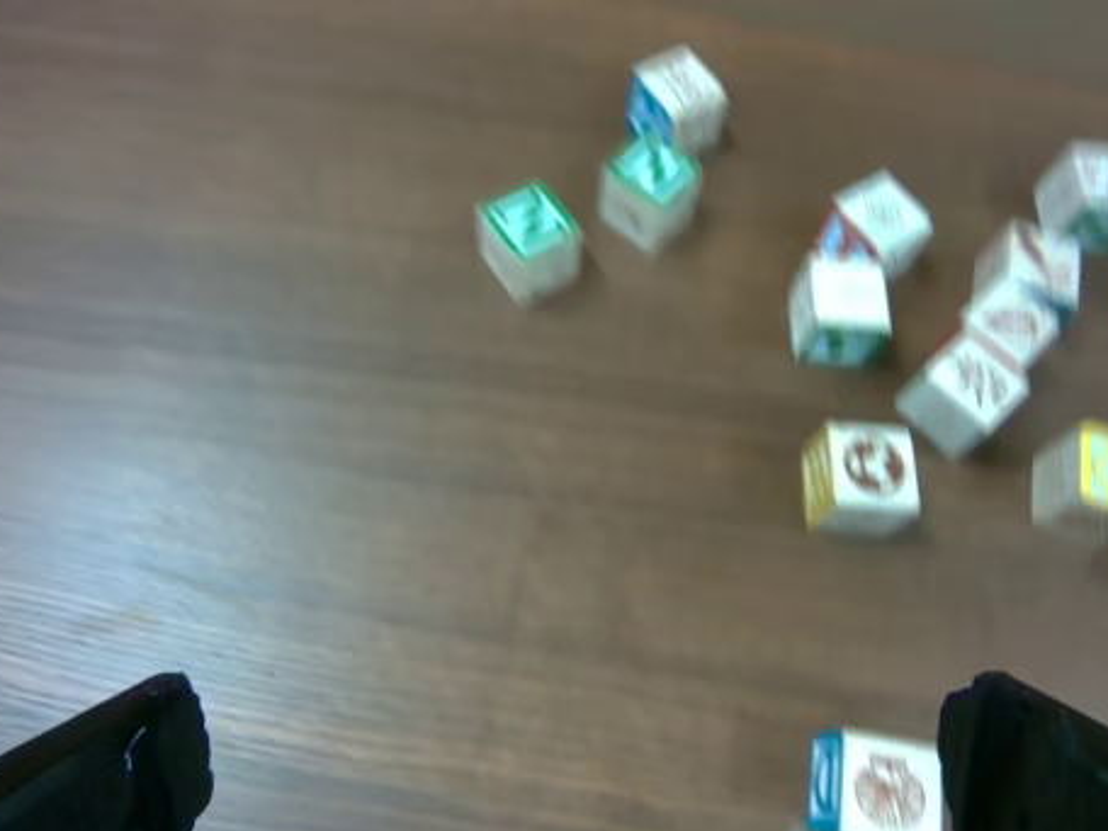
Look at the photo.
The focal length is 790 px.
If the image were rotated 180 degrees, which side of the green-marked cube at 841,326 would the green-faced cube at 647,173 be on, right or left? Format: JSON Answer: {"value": "right"}
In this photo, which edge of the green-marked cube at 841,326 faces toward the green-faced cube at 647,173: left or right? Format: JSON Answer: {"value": "left"}
